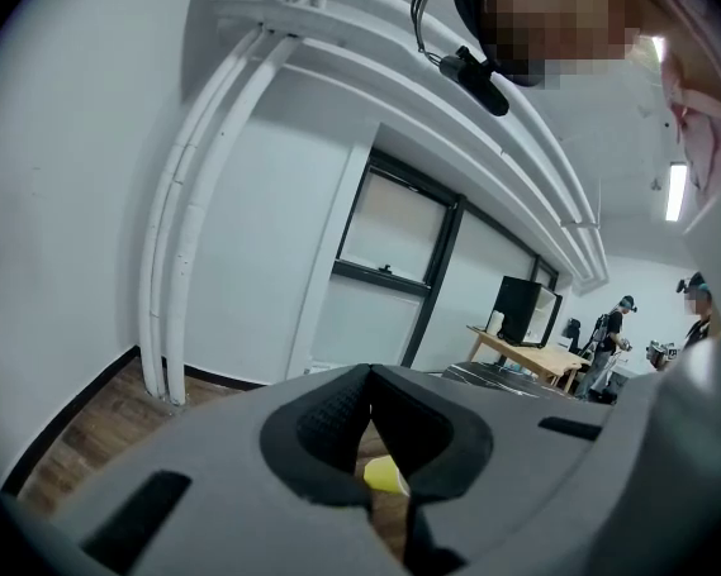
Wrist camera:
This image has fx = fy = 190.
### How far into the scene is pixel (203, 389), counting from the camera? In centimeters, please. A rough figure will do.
~90 cm

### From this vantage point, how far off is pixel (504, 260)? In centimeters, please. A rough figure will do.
~183 cm

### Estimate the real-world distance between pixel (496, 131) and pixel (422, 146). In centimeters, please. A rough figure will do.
~47 cm

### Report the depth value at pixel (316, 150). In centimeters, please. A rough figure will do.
~83 cm

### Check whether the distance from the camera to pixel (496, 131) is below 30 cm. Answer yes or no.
no

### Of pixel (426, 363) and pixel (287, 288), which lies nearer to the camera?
pixel (287, 288)

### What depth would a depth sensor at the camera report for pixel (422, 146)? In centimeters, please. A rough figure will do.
~97 cm

